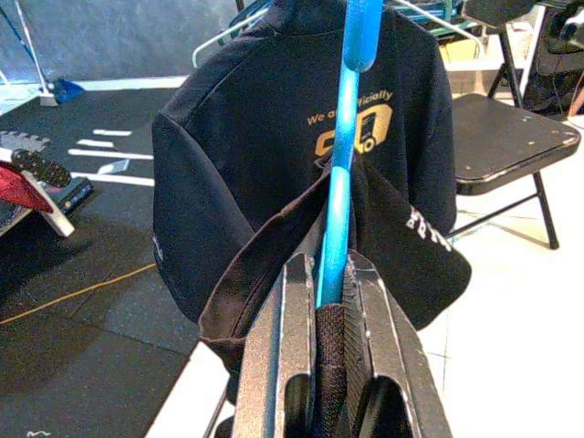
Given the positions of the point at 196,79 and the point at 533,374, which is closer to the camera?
the point at 196,79

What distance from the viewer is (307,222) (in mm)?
140

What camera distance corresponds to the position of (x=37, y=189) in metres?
1.158

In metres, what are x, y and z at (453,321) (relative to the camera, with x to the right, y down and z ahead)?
(0.451, 0.293, 1.037)

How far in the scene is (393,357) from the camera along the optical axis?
0.221 feet

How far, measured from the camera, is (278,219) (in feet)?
0.458

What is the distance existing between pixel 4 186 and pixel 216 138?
1042 millimetres

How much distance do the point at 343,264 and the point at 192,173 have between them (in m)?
0.294

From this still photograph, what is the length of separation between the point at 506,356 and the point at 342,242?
105.4cm

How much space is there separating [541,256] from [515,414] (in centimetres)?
53.1

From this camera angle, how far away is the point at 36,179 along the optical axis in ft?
3.633

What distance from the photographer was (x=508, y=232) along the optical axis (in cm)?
126.1

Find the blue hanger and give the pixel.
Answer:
[351, 90]

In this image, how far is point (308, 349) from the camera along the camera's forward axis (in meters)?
0.068

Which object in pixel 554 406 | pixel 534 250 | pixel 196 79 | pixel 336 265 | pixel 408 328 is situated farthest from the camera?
pixel 534 250

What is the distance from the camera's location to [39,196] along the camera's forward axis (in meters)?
1.163

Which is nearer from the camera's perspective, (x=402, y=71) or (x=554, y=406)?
(x=402, y=71)

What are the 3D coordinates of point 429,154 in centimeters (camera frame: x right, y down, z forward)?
(20.5, -9.7, 56.0)
